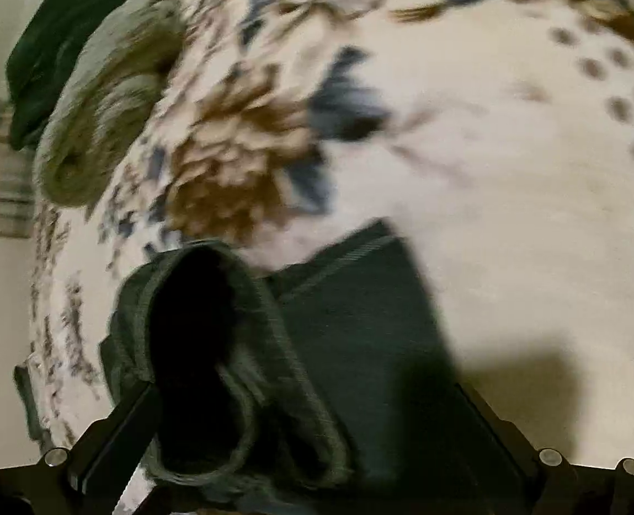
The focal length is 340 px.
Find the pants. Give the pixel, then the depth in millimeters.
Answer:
(359, 342), 157 millimeters

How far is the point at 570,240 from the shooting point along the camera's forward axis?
11.0 centimetres

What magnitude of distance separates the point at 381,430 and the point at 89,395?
1.748 feet

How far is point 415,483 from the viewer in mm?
135

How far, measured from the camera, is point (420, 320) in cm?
14.0

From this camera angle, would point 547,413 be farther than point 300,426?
No

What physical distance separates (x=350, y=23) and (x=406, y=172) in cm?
11.2

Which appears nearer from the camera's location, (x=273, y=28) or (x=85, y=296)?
(x=273, y=28)

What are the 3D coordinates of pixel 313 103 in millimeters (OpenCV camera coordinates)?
(-1, -92, 190)

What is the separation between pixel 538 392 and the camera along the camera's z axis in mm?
113

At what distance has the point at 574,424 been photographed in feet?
0.332

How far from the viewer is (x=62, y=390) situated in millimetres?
572

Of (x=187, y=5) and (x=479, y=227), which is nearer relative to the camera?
(x=479, y=227)

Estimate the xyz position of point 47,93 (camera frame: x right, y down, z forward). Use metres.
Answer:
(-0.887, -0.580, 0.769)

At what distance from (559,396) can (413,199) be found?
0.111 m

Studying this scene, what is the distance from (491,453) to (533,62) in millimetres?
159

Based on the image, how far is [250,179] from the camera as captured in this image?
0.716 ft

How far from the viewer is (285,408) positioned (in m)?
0.170
